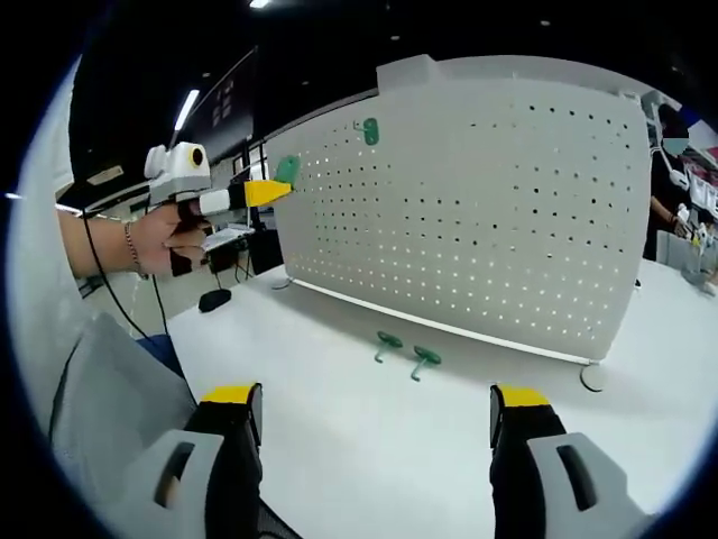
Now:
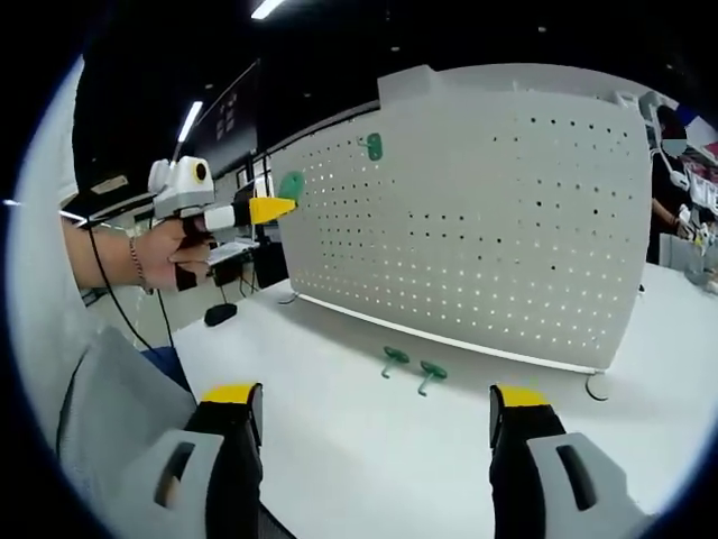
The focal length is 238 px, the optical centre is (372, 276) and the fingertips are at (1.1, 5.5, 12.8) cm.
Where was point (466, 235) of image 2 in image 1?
[462, 220]
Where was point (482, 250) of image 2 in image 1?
[478, 236]
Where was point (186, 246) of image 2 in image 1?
[181, 231]
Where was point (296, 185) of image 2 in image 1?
[292, 167]
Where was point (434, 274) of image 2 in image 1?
[429, 259]
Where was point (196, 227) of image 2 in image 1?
[191, 210]
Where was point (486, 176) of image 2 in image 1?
[483, 162]
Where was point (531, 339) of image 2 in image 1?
[526, 327]
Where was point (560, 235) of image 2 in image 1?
[557, 222]
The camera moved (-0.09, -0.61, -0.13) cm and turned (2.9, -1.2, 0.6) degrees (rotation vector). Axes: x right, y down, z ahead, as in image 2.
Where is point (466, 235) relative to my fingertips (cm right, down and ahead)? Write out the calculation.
Match in image 1: (462, 220)
Lens distortion: small
Corrected for the turn = (462, 220) rotated by (-2.9, 1.2, -0.6) degrees = (466, 231)
Shift in y = 231 - 235 = -4 px, too small to triangulate
Depth ~ 29.6 cm
Right of the camera ~ 12.5 cm
Down from the camera ~ -5.4 cm
From the fingertips = (right, down, depth) - fingertips = (12.5, -5.4, 29.6) - (1.1, 5.5, 12.8) = (11.4, -10.9, 16.8) cm
Between the fingers? no
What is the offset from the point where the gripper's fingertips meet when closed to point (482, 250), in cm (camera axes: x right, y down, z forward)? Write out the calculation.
Match in image 1: (478, 236)
Lens distortion: small
Corrected for the turn = (478, 236) rotated by (-2.9, 1.2, -0.6) degrees = (483, 247)
Shift in y = 247 - 250 = -3 px, too small to triangulate
Depth ~ 29.0 cm
Right of the camera ~ 14.7 cm
Down from the camera ~ -3.3 cm
From the fingertips = (right, down, depth) - fingertips = (14.7, -3.3, 29.0) - (1.1, 5.5, 12.8) = (13.6, -8.8, 16.2) cm
Between the fingers? no
